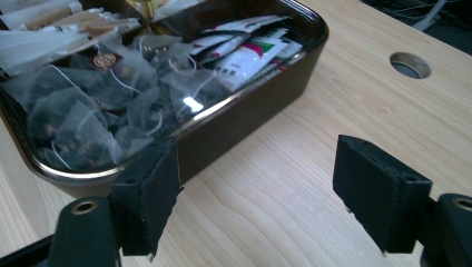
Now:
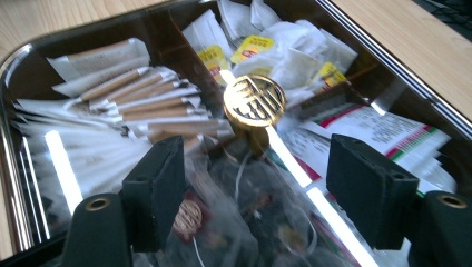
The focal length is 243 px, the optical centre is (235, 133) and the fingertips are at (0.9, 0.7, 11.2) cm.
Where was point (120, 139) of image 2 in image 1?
[55, 33]
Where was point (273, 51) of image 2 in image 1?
out of view
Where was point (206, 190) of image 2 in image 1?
[119, 50]
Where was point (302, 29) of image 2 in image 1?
out of view
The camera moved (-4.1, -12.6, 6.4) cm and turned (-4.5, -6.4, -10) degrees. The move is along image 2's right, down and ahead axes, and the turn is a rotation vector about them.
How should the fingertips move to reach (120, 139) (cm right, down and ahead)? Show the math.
Same point in image 1: (55, 33)
Lens distortion: small
Without the rotation = (55, 33) rotated by (4.5, 6.4, 10) degrees = (108, -9)
Parallax in y = -9 - 139 = -148 px
Pixels from centre = -9 - 133 = -142 px
Depth = (focal length * move down - pixels from centre * move ahead) / parallax = (243 * (-12.6) - (-142) * 6.4) / (-148) = (-3061.8 - (-908.8)) / (-148) = -2153 / (-148) = 14.5 cm
Right of the camera = (x - centre x) * depth / focal length = (120 - 235) * 14.5 / 243 = -6.9 cm
Down from the camera = (y - centre y) * depth / focal length = (139 - 133) * 14.5 / 243 = 0.4 cm
From the fingertips = (right, down, depth) - fingertips = (-6.9, 0.4, 14.5) - (0.9, 0.7, 11.2) = (-7.8, -0.3, 3.3) cm
Is that point where the fingertips would close? no
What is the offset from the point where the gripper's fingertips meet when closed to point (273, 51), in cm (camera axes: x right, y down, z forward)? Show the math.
Same point in image 1: out of view, so can't triangulate
Depth ~ 18.1 cm
Right of the camera = (x - centre x) * depth / focal length = (273 - 235) * 18.1 / 243 = 2.8 cm
Down from the camera = (y - centre y) * depth / focal length = (51 - 133) * 18.1 / 243 = -6.1 cm
From the fingertips = (right, down, depth) - fingertips = (2.8, -6.1, 18.1) - (0.9, 0.7, 11.2) = (1.9, -6.8, 6.9) cm
Is that point where the fingertips would close? no
